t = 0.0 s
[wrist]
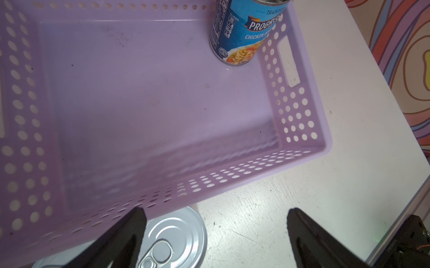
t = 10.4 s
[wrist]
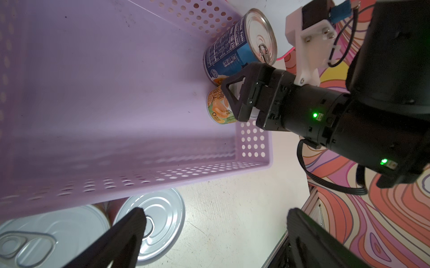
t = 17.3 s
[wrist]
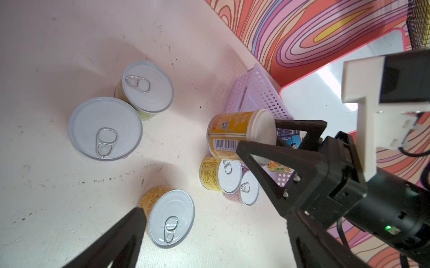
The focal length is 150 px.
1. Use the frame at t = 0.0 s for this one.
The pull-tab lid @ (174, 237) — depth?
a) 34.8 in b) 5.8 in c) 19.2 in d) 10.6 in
b
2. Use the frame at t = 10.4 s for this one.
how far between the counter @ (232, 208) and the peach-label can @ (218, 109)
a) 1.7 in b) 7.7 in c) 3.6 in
b
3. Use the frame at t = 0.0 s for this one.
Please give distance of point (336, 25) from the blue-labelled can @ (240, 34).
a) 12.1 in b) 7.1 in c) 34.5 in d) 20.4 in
a
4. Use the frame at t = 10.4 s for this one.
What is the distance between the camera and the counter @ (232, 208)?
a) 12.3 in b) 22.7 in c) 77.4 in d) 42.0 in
a
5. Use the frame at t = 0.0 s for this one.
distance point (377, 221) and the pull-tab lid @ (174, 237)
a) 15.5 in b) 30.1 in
a
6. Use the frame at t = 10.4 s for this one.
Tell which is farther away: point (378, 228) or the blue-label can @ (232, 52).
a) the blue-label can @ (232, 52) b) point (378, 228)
b
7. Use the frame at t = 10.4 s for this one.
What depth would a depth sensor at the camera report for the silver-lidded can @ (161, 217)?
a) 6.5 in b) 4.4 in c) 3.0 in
a
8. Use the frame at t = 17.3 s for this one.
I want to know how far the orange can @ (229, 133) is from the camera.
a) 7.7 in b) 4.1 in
a
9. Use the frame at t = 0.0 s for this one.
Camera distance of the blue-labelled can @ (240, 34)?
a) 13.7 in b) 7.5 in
b
